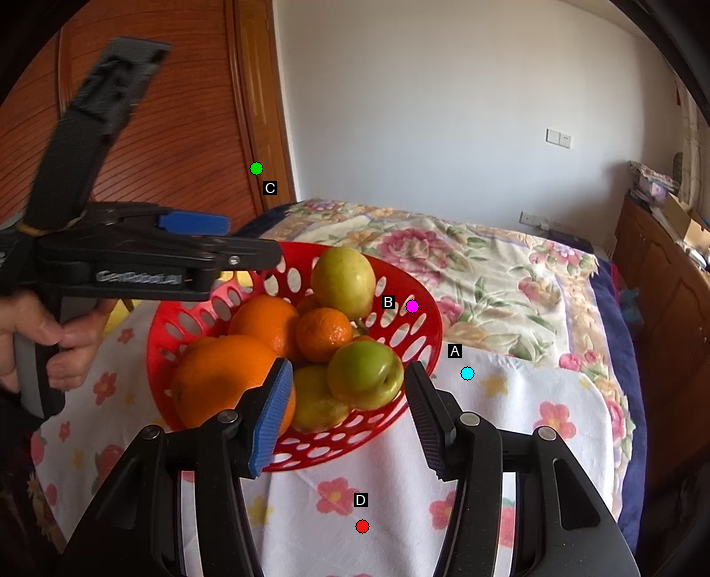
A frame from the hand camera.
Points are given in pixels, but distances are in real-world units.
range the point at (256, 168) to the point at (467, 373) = 45.5 in
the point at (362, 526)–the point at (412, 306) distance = 7.4 in
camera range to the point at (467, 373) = 10.0 in
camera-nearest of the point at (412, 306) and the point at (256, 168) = the point at (412, 306)
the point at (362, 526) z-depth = 6.0 in
